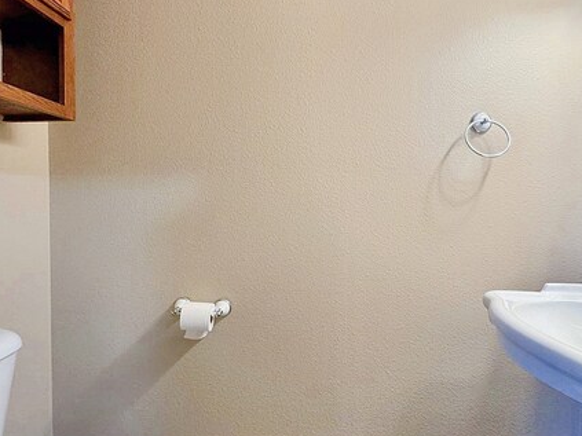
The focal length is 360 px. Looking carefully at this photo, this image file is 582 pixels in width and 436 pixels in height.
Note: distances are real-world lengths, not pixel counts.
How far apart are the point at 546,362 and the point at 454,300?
559mm

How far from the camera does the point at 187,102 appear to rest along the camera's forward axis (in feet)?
4.33

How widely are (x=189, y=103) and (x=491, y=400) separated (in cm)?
154

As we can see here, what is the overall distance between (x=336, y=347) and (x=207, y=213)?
0.68 meters

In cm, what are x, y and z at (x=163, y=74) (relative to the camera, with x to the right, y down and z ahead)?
(-48, -53, 132)

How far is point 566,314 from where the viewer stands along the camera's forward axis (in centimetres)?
103

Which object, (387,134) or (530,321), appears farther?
(387,134)

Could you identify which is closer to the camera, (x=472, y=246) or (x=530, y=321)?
(x=530, y=321)

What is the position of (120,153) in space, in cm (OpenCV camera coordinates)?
(-65, -25, 135)

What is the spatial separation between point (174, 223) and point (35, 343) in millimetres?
685

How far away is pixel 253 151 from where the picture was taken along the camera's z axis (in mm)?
1315

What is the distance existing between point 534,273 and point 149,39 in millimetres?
1624

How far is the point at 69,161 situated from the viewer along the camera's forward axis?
1.36 m

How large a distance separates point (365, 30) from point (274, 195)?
668 mm

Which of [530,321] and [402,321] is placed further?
[402,321]

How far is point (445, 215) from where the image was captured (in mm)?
1290

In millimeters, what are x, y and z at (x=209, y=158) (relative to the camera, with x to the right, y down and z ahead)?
(-301, -221, 1327)

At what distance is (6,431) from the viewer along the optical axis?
4.06ft

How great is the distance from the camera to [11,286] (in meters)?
1.24

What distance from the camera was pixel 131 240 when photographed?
4.47 ft

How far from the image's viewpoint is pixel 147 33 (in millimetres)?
1317
